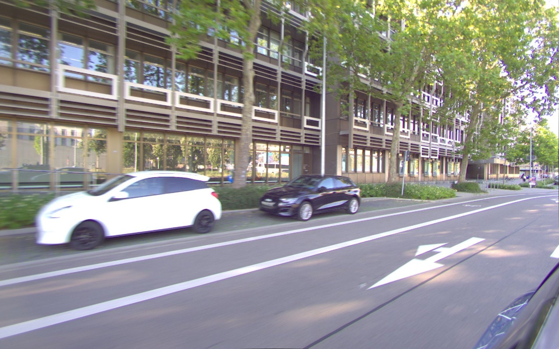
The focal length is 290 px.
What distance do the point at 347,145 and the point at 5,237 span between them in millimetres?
20951

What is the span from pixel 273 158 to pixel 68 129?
56.2ft

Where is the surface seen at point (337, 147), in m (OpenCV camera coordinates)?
(4.72, -1.77, 22.31)

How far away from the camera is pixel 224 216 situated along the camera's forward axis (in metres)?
9.39

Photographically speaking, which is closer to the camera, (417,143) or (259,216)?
(259,216)

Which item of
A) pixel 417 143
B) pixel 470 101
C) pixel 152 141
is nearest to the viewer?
pixel 152 141

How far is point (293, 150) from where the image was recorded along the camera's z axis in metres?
22.8

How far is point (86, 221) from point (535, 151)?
49014 millimetres

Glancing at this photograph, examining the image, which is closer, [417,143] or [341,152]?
[341,152]

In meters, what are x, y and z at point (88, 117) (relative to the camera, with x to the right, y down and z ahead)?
(-8.90, -2.44, 13.70)

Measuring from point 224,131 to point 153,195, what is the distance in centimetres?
1256

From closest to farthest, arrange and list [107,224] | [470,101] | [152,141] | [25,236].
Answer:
[107,224]
[25,236]
[152,141]
[470,101]

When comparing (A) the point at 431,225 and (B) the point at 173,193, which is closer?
(B) the point at 173,193

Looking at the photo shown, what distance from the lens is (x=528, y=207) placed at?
13.0 m

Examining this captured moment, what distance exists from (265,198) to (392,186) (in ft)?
36.9

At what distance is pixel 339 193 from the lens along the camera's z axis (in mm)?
10186

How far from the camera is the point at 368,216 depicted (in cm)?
1025

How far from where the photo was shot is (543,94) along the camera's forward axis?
20.4m

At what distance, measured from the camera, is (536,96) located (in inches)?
810

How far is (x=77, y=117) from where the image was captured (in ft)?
41.7

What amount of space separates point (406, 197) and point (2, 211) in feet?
58.5

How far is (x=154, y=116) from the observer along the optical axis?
14.6 m

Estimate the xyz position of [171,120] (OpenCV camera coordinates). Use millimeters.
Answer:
(-5500, -2599, 15275)
